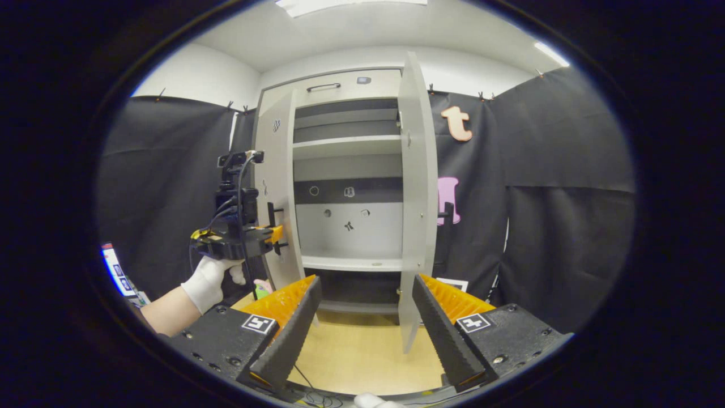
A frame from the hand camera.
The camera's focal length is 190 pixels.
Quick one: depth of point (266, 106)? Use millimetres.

504 mm

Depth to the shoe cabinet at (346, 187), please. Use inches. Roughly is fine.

36 in

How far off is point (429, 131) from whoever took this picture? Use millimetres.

232 mm

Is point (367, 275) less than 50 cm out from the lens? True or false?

False

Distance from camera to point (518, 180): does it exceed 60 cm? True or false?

True

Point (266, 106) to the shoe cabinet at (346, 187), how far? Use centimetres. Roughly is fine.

58 cm

